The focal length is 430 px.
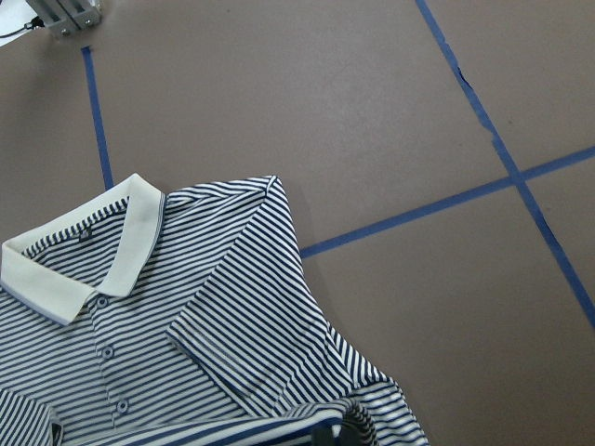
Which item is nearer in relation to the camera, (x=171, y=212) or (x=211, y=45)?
(x=171, y=212)

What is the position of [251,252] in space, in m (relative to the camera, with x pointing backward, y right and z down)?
(-0.415, -0.046, 0.030)

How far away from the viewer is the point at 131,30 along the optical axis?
0.543 meters

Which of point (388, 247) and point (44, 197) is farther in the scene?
point (44, 197)

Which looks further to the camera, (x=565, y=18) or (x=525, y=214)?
(x=565, y=18)

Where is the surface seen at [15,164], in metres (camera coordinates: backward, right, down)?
(-0.499, -0.330, -0.066)

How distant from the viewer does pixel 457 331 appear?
375 millimetres

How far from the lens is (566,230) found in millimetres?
390

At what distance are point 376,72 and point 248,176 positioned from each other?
182mm

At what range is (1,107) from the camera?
0.531 meters

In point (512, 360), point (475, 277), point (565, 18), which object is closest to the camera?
point (512, 360)

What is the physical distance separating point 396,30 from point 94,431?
0.512m

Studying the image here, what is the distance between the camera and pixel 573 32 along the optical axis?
0.456m

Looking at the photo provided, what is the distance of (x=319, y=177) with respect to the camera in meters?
0.442

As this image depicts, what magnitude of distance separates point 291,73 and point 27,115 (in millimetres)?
325

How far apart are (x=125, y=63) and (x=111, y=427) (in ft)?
1.335

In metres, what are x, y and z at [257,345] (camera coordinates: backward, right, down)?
(-0.388, -0.037, 0.112)

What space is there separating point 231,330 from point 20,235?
0.831ft

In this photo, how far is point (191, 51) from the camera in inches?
20.41

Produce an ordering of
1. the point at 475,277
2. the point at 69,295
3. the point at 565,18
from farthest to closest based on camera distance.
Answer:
the point at 565,18, the point at 69,295, the point at 475,277

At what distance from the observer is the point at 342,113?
0.462 meters

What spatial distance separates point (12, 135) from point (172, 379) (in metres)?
0.359

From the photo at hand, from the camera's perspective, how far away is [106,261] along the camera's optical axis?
44.2cm
